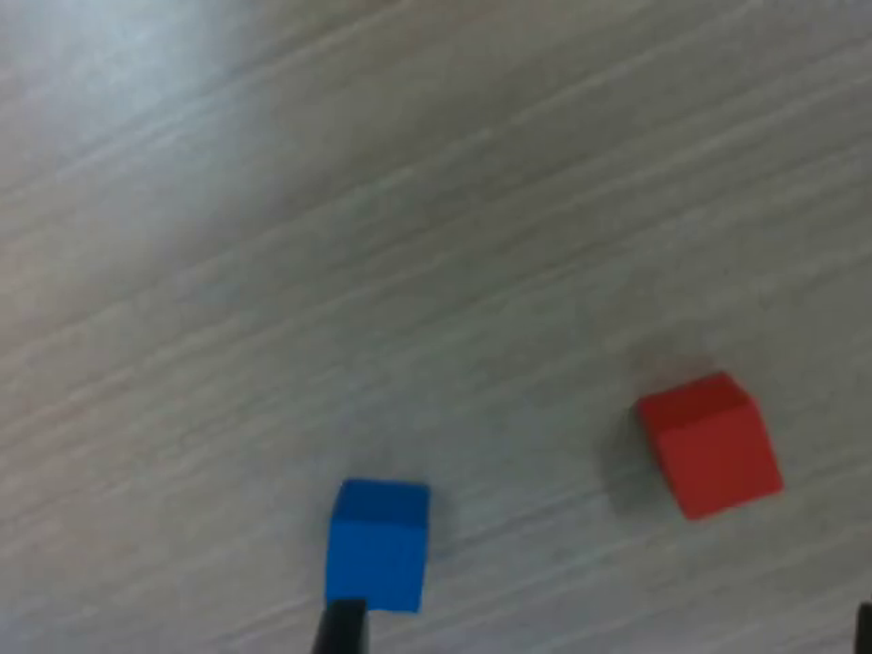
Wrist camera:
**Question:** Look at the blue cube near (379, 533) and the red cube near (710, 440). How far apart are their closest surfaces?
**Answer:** 6 cm

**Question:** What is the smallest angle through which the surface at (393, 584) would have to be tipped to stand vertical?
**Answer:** 85 degrees

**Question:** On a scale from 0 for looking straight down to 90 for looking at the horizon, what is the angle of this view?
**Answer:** 15 degrees

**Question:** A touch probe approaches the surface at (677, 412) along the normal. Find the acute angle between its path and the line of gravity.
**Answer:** 90 degrees

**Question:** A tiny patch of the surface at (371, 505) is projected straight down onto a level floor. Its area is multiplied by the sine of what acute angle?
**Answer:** 1 degree

